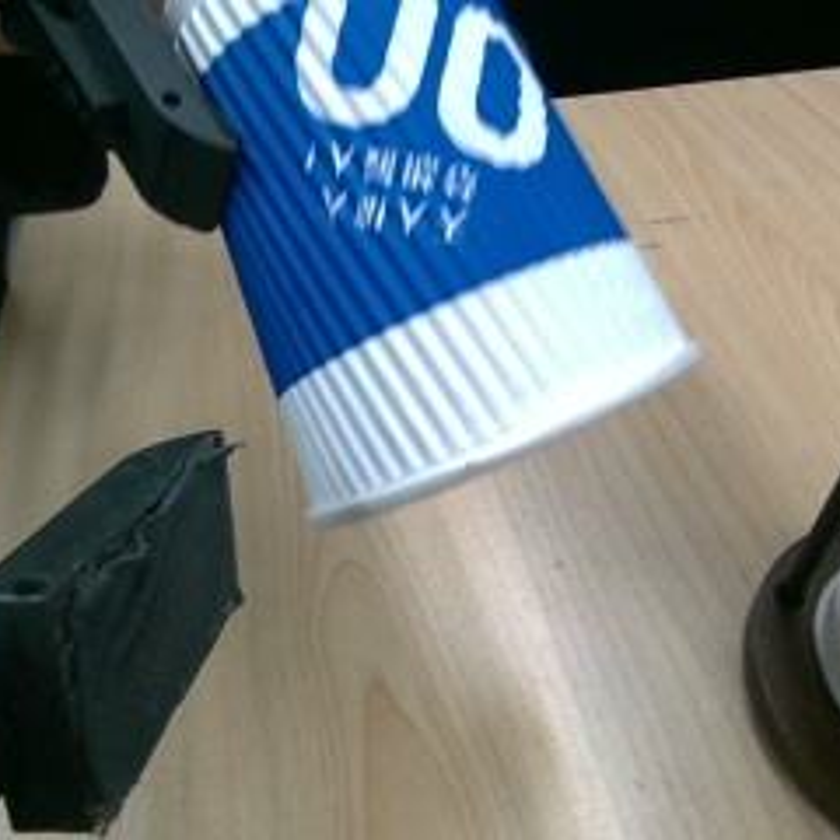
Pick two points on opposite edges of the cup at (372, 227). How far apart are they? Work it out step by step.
Actual size ≈ 5.9 cm
Opposite edges: (239, 268), (584, 162)
Size in pixels = sqrt((584 - 239)^2 + (268 - 162)^2) = 361 px
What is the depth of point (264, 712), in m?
0.211
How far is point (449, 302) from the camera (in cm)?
11.0
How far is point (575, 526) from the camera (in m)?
0.257
